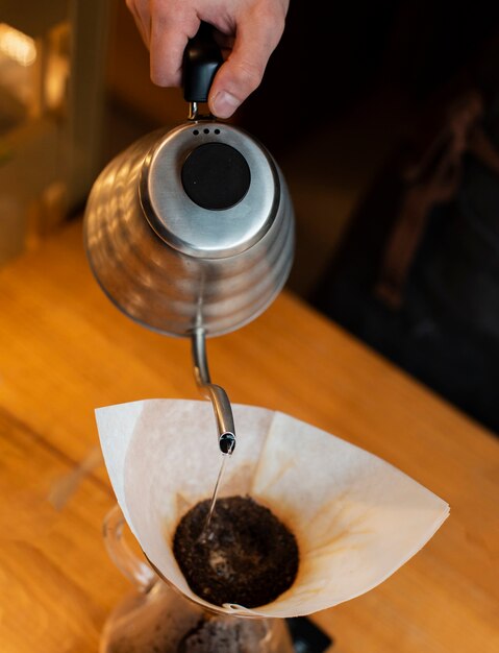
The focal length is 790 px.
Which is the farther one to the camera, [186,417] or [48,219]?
[48,219]

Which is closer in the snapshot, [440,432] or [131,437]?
[131,437]

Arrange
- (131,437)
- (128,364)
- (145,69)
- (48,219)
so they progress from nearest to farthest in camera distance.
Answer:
(131,437) → (128,364) → (48,219) → (145,69)

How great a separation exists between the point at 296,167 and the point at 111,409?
1.63 m

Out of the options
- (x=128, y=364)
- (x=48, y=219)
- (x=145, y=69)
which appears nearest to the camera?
(x=128, y=364)

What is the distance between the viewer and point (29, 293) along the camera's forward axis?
94 cm

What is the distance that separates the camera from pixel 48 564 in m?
0.75

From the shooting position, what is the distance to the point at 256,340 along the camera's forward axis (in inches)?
37.9

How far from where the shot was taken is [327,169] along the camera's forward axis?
2105 mm

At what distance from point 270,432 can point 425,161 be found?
29.4 inches

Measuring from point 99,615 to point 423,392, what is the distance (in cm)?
45

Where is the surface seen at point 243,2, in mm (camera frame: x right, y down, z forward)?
(-5, -264, 647)

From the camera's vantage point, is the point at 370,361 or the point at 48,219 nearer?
the point at 370,361

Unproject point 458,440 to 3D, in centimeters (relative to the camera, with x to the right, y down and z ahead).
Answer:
(24, 13, 92)

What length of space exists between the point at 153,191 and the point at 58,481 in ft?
1.25

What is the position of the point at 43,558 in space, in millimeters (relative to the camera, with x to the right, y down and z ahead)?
(-196, 221, 756)

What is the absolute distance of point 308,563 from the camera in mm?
586

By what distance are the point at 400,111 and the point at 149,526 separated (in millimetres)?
1951

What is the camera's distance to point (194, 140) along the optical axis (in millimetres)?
560

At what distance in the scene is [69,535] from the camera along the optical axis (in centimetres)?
78

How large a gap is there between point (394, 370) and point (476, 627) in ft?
1.02

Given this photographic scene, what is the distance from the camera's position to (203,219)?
1.80 feet

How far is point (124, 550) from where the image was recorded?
2.07 feet
